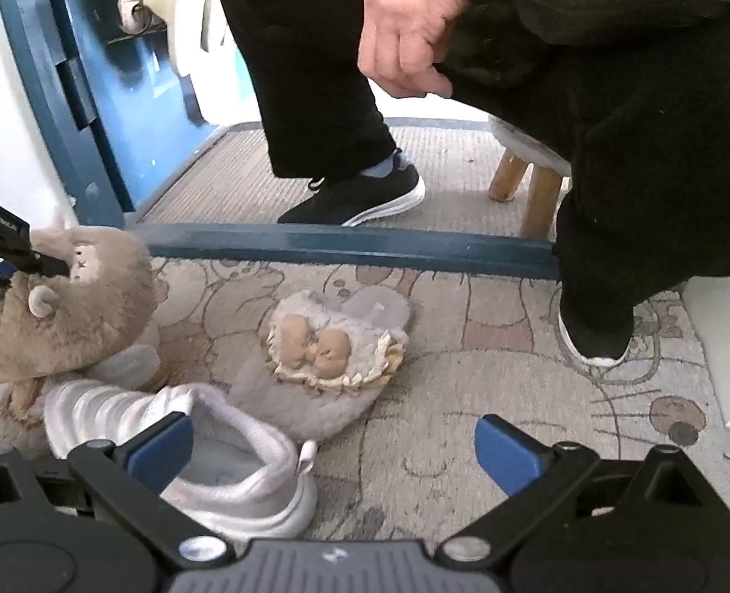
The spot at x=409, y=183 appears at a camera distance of 0.72 m.
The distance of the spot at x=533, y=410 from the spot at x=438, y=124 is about 0.88 m.
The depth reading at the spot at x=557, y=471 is 0.08 m.
